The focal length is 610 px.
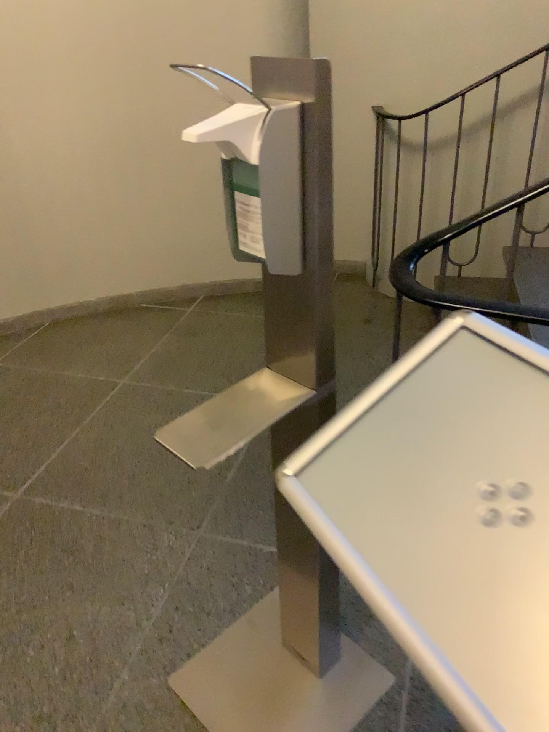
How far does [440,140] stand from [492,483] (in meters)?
2.83

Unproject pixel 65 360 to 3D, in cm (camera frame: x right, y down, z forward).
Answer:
(-97, 1, 284)

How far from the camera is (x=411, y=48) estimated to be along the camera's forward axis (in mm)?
2908

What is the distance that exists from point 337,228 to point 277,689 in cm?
265

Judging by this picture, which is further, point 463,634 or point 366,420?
point 366,420

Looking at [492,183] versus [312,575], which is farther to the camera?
[492,183]

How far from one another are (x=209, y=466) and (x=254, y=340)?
205 centimetres

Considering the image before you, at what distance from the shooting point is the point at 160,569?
5.81 feet

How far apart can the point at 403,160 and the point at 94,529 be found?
7.78ft

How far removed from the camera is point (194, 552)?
1.82 meters

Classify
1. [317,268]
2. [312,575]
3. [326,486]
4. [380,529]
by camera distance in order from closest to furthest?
[380,529], [326,486], [317,268], [312,575]

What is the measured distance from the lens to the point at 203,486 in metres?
2.06

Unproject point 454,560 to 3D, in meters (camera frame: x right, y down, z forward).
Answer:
(0.17, 0.19, 0.57)

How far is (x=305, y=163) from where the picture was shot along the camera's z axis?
86 centimetres

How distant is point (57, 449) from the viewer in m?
2.28

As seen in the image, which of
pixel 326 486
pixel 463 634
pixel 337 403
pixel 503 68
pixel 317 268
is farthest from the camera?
pixel 503 68

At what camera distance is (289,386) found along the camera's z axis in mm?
1069

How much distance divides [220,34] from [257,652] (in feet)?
8.45

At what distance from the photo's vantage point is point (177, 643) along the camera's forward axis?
1565mm

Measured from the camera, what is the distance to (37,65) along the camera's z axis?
2.66m

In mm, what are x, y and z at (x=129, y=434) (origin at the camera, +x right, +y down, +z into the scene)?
(-557, 295, 2338)

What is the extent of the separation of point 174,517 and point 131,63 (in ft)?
6.76

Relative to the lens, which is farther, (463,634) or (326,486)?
(326,486)
